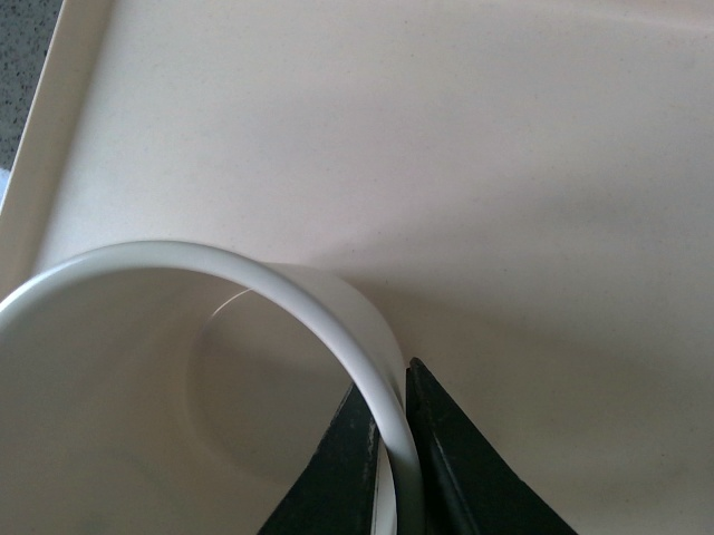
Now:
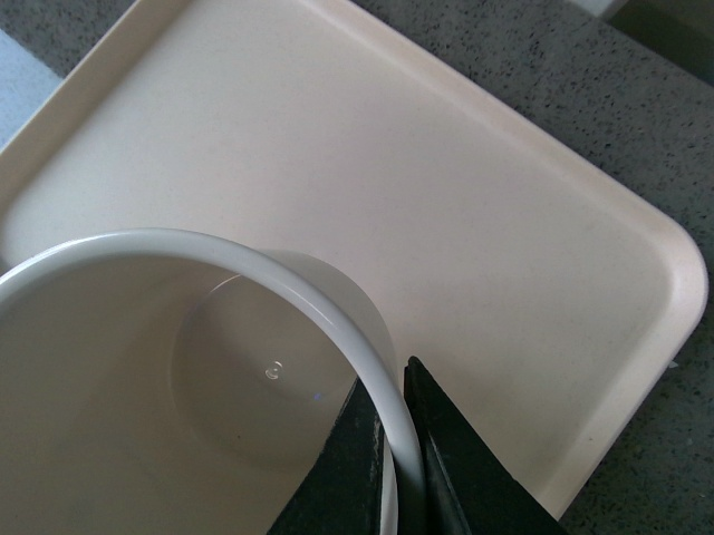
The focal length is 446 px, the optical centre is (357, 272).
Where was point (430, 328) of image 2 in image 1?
[532, 276]
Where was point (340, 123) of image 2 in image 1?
[321, 80]
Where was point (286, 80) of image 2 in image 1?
[240, 62]
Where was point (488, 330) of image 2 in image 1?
[608, 250]
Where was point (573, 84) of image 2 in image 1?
out of view
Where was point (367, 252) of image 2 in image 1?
[415, 216]
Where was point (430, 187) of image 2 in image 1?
[459, 107]
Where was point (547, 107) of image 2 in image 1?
out of view
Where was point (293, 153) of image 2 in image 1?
[282, 139]
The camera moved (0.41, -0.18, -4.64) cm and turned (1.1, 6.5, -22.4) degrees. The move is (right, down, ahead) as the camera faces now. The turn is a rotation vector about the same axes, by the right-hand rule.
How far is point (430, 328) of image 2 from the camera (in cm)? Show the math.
Match in image 1: (532, 276)
Lens distortion: small
Corrected for the turn = (532, 276) rotated by (-1.1, -6.5, 22.4) degrees = (462, 339)
Parallax in x = 462 − 430 = 32 px
Pixels from centre = 462 − 357 = 105 px
Depth = (focal length × move right − pixels from centre × move ahead) ÷ parallax = (446 × 0.41 − 105 × (-4.64)) ÷ 32 = (182.86 − (-487.2)) ÷ 32 = 670.06 ÷ 32 = 20.9 cm
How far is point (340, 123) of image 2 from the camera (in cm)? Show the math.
Match in image 1: (321, 80)
Lens distortion: small
Corrected for the turn = (321, 80) rotated by (-1.1, -6.5, 22.4) degrees = (346, 80)
Parallax in y = 80 − 123 = -43 px
Pixels from centre = 80 − 272 = -192 px
Depth = (focal length × move down − pixels from centre × move ahead) ÷ parallax = (446 × (-0.18) − (-192) × (-4.64)) ÷ (-43) = (-80.28 − 890.88) ÷ (-43) = -971.16 ÷ (-43) = 22.6 cm
